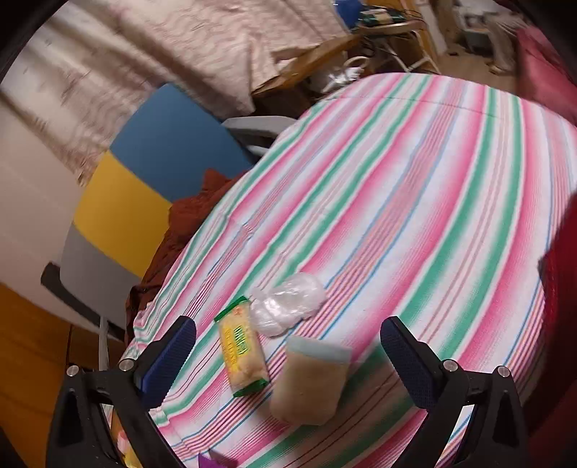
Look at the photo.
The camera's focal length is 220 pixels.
Now determine: the surface at column 240, row 218 or the pale blue backing, which is farther from the camera? Answer in a sentence.
=> Of the pair the surface at column 240, row 218 and the pale blue backing, the one farther out is the surface at column 240, row 218.
Could you figure out which of the surface at column 343, row 70 and the surface at column 234, row 245 is farther away? Answer in a sentence.
=> Of the surface at column 343, row 70 and the surface at column 234, row 245, the one farther from the camera is the surface at column 343, row 70.
